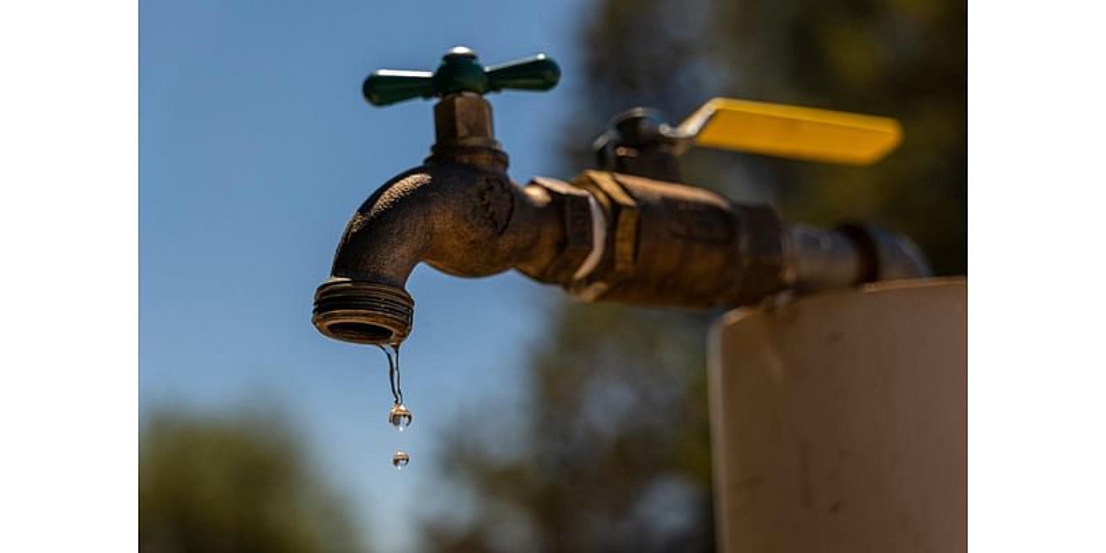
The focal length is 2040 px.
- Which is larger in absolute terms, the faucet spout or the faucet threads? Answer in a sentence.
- Between the faucet threads and the faucet spout, the bigger item is the faucet spout.
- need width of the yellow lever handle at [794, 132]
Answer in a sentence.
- Width-wise, the yellow lever handle at [794, 132] comes in at 1.9 centimeters.
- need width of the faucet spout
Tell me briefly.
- The width of the faucet spout is 3.5 centimeters.
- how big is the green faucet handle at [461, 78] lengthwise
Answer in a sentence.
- The longest measurement of the green faucet handle at [461, 78] is around 6.3 centimeters.
